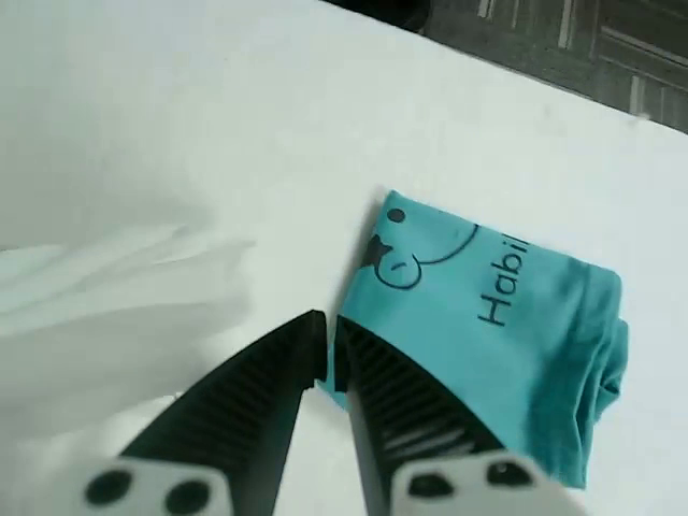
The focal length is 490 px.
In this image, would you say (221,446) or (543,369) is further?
(543,369)

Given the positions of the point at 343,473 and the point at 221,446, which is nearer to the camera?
the point at 221,446

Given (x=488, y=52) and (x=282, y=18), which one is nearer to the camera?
(x=282, y=18)

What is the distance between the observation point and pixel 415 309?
0.281m

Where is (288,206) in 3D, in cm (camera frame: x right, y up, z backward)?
(-3.1, 2.7, -29.9)

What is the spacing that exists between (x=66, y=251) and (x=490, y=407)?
0.830 ft

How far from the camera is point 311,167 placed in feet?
1.008

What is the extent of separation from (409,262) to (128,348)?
164 mm

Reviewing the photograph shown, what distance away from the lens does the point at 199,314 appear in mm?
278

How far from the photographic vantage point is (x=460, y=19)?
1.065 meters

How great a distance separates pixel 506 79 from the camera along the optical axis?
13.75 inches

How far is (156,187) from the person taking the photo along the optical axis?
0.938ft

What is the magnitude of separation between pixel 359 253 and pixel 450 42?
35.35 inches

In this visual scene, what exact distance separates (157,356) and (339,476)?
0.400 ft

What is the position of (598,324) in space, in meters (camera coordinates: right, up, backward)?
(0.154, -0.043, -0.290)

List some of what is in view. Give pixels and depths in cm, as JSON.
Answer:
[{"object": "white shirt", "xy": [98, 324], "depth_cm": 26.7}]

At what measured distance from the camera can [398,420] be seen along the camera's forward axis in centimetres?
9.3

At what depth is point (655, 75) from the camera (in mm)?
1155
